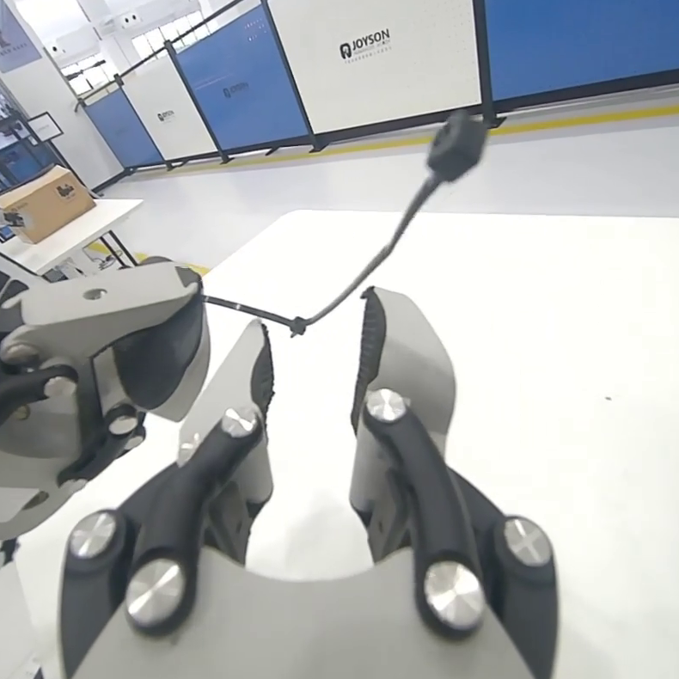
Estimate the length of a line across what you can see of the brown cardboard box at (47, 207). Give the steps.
Actual span ≈ 19.9 cm
Edges: (31, 181), (60, 228)
Span in pixels = sqrt((60 - 31)^2 + (228 - 181)^2) = 55 px
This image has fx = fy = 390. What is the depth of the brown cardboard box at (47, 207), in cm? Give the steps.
Distance = focal length * actual span / span in pixels = 390 * 19.9 / 55 = 141.1 cm
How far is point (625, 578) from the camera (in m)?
0.193
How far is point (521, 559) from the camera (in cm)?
6.6
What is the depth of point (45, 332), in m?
0.104
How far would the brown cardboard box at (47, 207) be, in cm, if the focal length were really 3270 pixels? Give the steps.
Distance = focal length * actual span / span in pixels = 3270 * 19.9 / 55 = 1183.1 cm
